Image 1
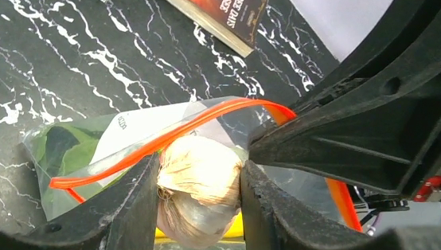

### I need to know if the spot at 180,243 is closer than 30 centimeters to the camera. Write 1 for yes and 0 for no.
1

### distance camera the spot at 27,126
Depth: 35.2 centimeters.

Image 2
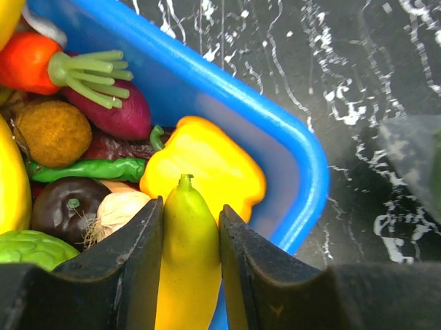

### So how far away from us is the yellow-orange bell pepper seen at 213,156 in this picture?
21.1 centimeters, roughly.

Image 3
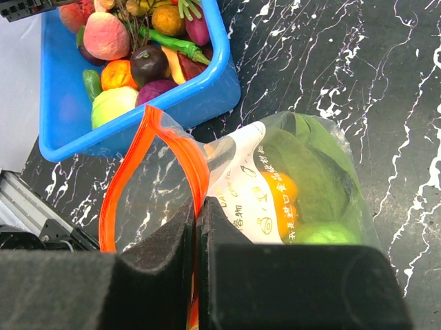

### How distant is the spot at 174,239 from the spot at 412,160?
approx 32.0 centimeters

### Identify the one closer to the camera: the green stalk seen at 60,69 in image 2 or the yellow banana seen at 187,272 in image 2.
The yellow banana, I think.

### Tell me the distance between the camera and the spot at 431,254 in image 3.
About 29.6 centimeters from the camera.

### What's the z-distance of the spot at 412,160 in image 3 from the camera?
It's about 32.3 centimeters away.

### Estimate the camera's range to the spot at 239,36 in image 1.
Roughly 53.6 centimeters from the viewpoint.

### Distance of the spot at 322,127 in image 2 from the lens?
I'd say 31.6 centimeters.

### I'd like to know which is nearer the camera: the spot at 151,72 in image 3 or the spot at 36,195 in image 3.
Should be the spot at 151,72 in image 3.

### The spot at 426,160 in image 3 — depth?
The spot at 426,160 in image 3 sits about 31.7 centimeters away.

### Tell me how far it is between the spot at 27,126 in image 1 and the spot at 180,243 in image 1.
~28.4 centimeters

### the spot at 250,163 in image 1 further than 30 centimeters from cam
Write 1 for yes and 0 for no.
0

